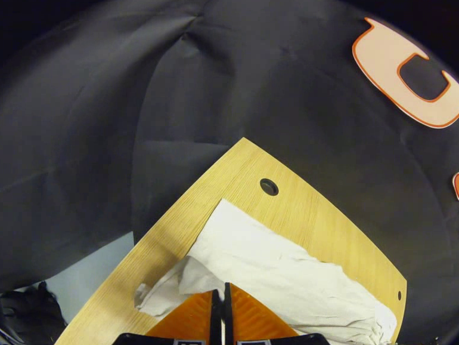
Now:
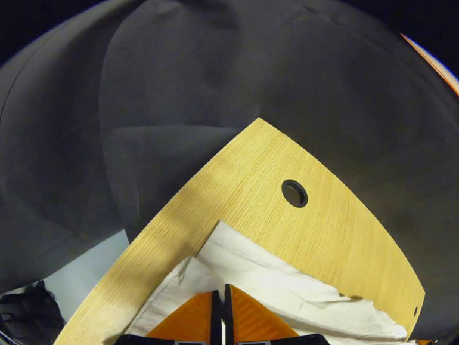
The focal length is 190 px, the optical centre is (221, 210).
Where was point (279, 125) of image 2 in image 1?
[257, 142]
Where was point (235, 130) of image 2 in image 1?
[226, 147]
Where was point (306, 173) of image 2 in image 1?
[277, 175]
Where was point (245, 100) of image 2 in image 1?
[234, 125]
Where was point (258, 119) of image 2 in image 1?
[243, 138]
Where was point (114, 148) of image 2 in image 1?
[140, 157]
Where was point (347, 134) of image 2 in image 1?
[305, 146]
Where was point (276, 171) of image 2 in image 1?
[255, 173]
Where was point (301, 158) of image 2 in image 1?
[274, 165]
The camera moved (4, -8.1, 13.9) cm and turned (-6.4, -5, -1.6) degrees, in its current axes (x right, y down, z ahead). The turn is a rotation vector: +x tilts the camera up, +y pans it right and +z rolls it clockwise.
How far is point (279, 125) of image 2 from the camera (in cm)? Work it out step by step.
In image 1: (257, 142)
Lens distortion: too large to triangulate
Estimated depth ≈ 34.7 cm
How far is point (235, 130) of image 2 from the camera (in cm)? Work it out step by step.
In image 1: (226, 147)
Lens distortion: too large to triangulate
Estimated depth ≈ 39.6 cm
